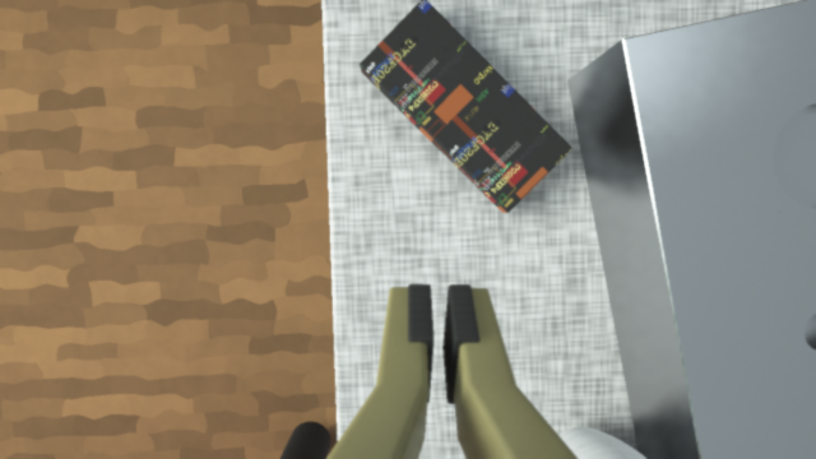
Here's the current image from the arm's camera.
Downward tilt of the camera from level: 87°
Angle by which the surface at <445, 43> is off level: 0°
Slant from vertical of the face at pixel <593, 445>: 7°
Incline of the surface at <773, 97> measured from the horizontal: 0°
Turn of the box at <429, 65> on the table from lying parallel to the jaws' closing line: 44°
